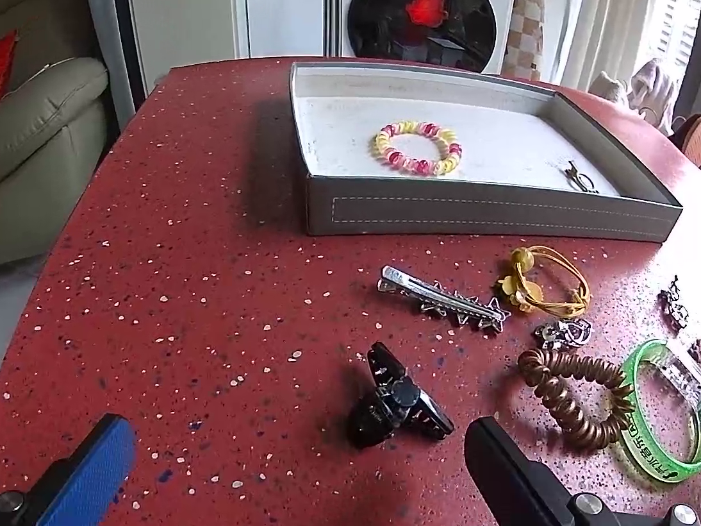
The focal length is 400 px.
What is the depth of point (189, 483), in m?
0.130
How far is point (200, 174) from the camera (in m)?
0.258
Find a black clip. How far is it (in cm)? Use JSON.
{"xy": [398, 405], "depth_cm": 12.8}
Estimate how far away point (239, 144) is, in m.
0.283
